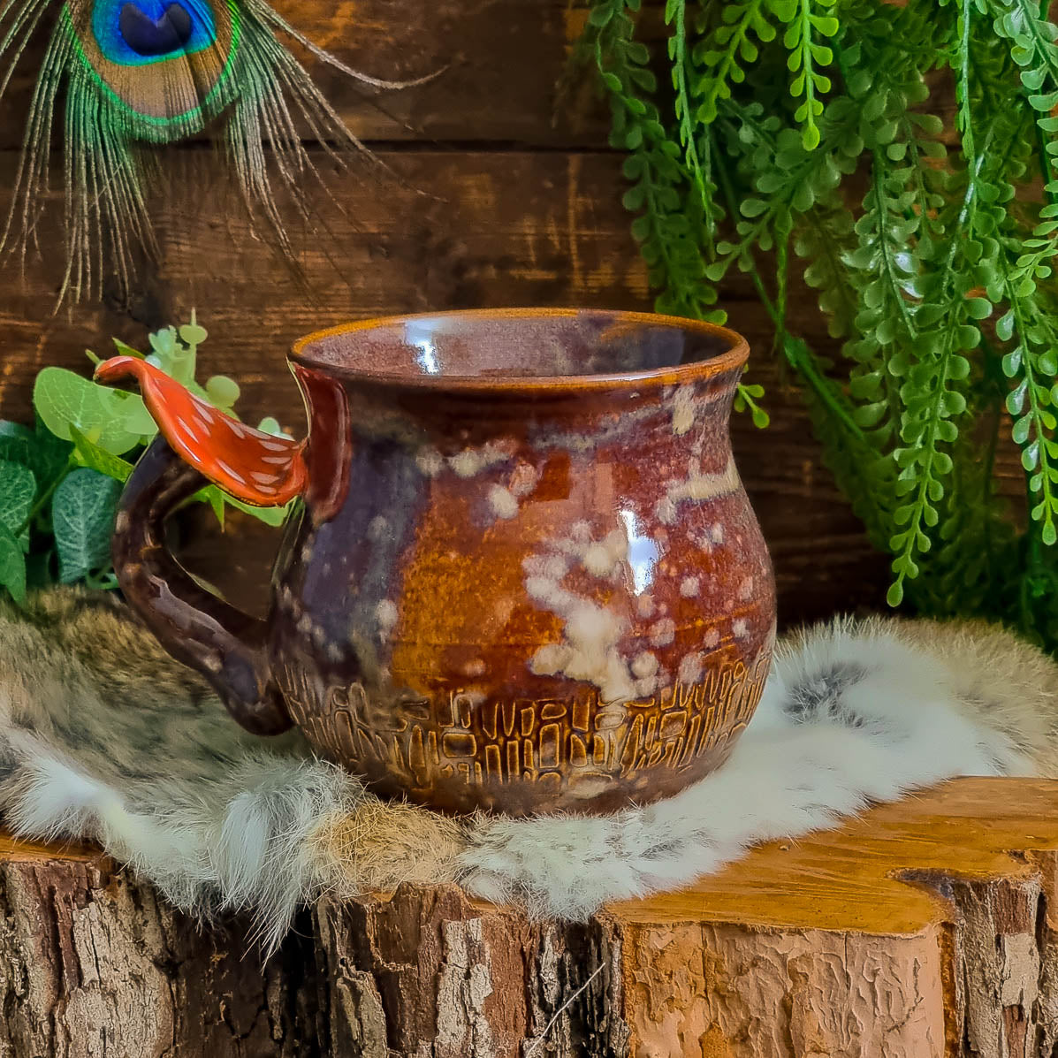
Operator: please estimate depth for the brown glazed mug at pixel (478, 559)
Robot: Approximately 13.6 inches.
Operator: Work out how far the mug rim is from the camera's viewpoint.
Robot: Approximately 13.3 inches.
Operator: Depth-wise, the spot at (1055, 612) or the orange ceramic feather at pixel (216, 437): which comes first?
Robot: The orange ceramic feather at pixel (216, 437).
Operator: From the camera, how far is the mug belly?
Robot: Approximately 13.5 inches.
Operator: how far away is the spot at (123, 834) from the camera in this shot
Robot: Approximately 14.2 inches.
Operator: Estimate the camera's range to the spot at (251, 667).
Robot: Approximately 15.1 inches.
